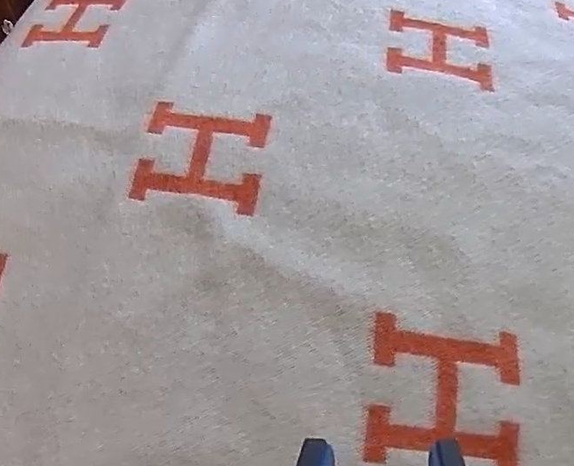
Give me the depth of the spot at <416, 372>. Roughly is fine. 148 mm
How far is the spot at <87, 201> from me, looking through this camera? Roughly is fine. 181 mm
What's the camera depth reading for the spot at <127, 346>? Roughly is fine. 155 mm
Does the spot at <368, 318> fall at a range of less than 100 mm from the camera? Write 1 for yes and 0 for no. 0
